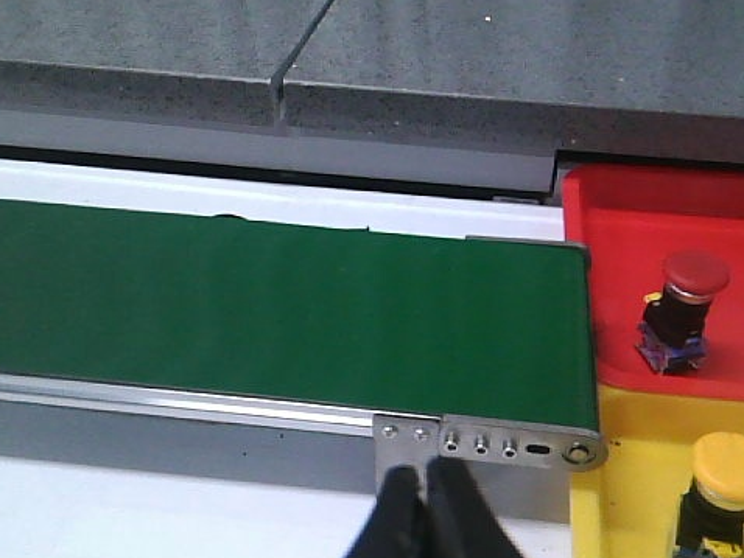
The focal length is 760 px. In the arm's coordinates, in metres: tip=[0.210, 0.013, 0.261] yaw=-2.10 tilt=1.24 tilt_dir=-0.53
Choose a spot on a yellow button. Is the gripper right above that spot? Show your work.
Yellow button: pixel (736, 471)
Spot straight below the gripper: below the image
Offset right in the image: about 0.133 m
Offset up in the image: about 0.151 m
Image right, in the arm's axes = (cos(yaw), sin(yaw)) = (cos(-2.10), sin(-2.10)) = (-0.505, -0.863)
Image up, in the arm's axes = (-sin(yaw), cos(yaw)) = (0.863, -0.505)
Move = offset right * image right + offset up * image up = 0.133 * (-0.505, -0.863) + 0.151 * (0.863, -0.505) = (0.063, -0.191) m
Goal = tip + move = (0.210, 0.013) + (0.063, -0.191) = (0.273, -0.178) m
Length of the move = sqrt(0.063^2 + (-0.191)^2) = 0.201 m
Lined up (within 0.02 m)? 0.201 >= 0.02, so no
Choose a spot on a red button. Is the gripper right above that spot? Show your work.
Red button: pixel (694, 271)
Spot straight below the gripper: below the image
Offset right in the image: about 0.152 m
Offset up in the image: about 0.292 m
Image right, in the arm's axes = (cos(yaw), sin(yaw)) = (cos(-2.10), sin(-2.10)) = (-0.505, -0.863)
Image up, in the arm's axes = (-sin(yaw), cos(yaw)) = (0.863, -0.505)
Move = offset right * image right + offset up * image up = 0.152 * (-0.505, -0.863) + 0.292 * (0.863, -0.505) = (0.175, -0.279) m
Goal = tip + move = (0.210, 0.013) + (0.175, -0.279) = (0.385, -0.266) m
Length of the move = sqrt(0.175^2 + (-0.279)^2) = 0.329 m
Lined up (within 0.02 m)? 0.329 >= 0.02, so no
